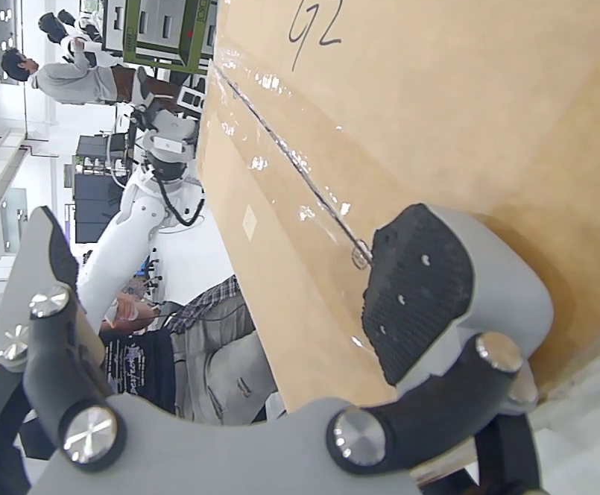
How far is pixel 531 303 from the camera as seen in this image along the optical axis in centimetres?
8.9

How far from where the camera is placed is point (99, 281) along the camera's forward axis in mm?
546

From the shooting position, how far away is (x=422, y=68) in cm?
12.9

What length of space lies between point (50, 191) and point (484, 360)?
7.02 meters

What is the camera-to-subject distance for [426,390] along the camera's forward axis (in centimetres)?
7.8

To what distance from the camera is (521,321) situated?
0.291ft

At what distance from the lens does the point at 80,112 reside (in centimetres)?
520.4

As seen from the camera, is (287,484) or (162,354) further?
(162,354)

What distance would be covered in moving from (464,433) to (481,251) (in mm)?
39

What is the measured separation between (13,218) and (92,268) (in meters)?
6.67

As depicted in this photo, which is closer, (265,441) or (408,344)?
(265,441)

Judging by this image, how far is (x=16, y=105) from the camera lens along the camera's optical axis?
16.544 feet

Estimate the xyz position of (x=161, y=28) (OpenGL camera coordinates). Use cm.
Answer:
(-70.9, 111.8, -159.8)

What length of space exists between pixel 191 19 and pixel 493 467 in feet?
6.27

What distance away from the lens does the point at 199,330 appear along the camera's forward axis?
1033 millimetres

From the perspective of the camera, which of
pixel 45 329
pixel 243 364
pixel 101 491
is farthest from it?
pixel 243 364

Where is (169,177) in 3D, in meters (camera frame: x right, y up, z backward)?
(-0.189, 0.098, -0.484)

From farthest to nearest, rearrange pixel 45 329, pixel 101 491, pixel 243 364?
pixel 243 364
pixel 45 329
pixel 101 491

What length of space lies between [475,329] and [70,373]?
8.9cm

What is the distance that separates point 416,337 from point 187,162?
1.459 feet

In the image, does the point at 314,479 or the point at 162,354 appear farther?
the point at 162,354

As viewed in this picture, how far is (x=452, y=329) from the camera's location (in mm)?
87

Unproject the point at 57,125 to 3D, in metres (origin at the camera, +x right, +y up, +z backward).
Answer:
(-4.115, 2.001, -5.213)
